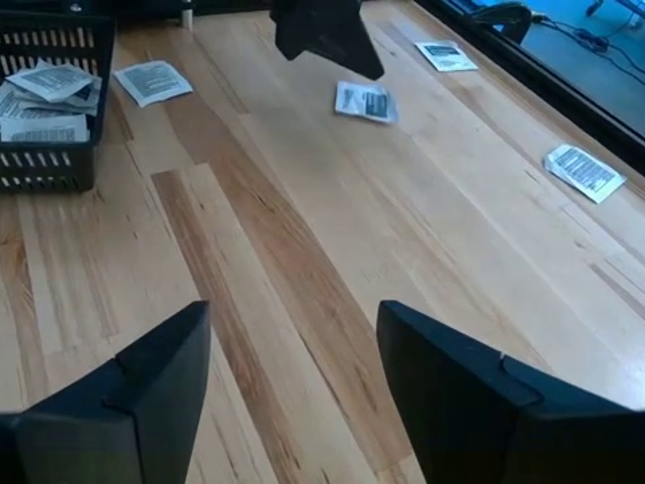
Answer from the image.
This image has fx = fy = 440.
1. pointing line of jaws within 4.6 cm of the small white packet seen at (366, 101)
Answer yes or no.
no
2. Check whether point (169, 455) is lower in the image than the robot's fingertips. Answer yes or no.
Yes.
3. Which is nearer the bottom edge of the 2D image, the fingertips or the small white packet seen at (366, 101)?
The fingertips.
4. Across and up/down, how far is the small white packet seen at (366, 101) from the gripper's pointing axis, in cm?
8.6 cm to the right / 3.6 cm up.
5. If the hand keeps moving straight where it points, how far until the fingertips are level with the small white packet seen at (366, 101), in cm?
About 32.7 cm.
